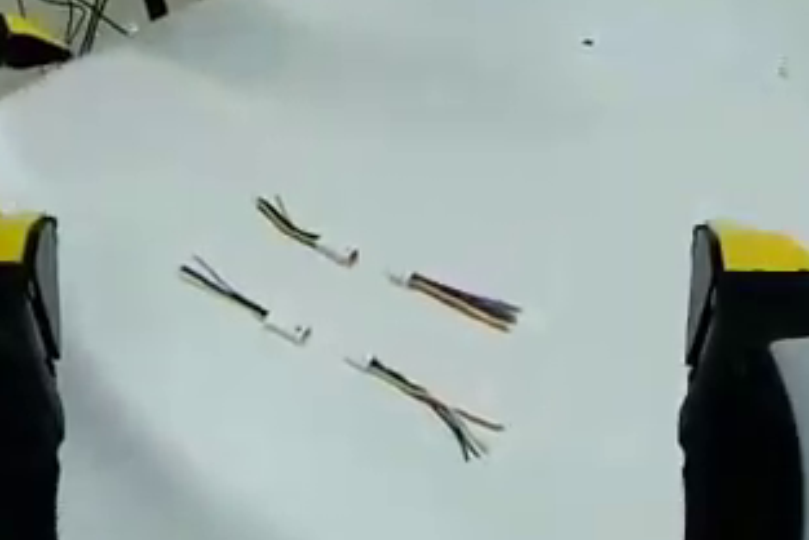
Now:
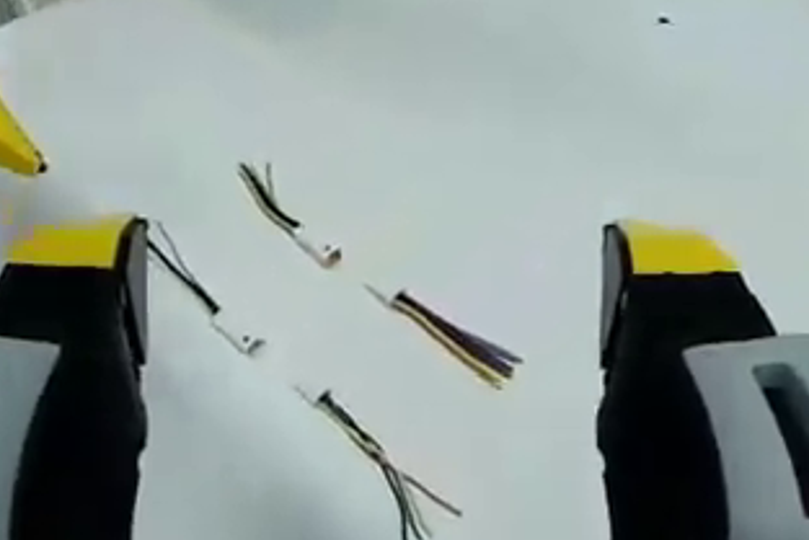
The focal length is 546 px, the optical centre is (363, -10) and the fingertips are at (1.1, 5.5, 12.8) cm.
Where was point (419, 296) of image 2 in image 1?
[427, 275]
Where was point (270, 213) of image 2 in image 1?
[290, 232]
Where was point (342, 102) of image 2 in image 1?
[328, 137]
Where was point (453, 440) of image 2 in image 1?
[485, 376]
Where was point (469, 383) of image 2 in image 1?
[483, 333]
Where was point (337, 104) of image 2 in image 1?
[324, 140]
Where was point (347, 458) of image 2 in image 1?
[402, 405]
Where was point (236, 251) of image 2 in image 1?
[272, 266]
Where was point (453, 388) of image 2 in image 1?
[473, 339]
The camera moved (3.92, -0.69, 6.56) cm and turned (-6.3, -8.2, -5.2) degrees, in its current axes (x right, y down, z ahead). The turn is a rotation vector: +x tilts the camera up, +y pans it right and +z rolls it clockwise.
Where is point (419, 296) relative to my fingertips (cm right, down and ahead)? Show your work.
Match in image 1: (427, 275)
Lens distortion: large, but it has little effect on this depth
Corrected for the turn = (427, 275) rotated by (6.3, 8.2, 5.2) degrees = (480, 216)
Parallax in y = 216 - 296 = -80 px
Pixels from centre = 216 - (-10) = 226 px
Depth = (focal length * move down - pixels from centre * move ahead) / parallax = (546 * (-0.69) - 226 * 6.56) / (-80) = (-376.74 - 1482.56) / (-80) = -1859.3 / (-80) = 23.2 cm
Right of the camera ~ 2.7 cm
Down from the camera ~ 14.7 cm
From the fingertips = (right, down, depth) - fingertips = (2.7, 14.7, 23.2) - (1.1, 5.5, 12.8) = (1.6, 9.2, 10.4) cm
Is that point where the fingertips would close? no
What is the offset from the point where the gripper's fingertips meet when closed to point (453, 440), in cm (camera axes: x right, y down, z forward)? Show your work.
Match in image 1: (485, 376)
Lens distortion: too large to triangulate
Depth ~ 16.0 cm
Right of the camera ~ 3.6 cm
Down from the camera ~ 17.9 cm
From the fingertips = (right, down, depth) - fingertips = (3.6, 17.9, 16.0) - (1.1, 5.5, 12.8) = (2.5, 12.4, 3.2) cm
Is that point where the fingertips would close? no
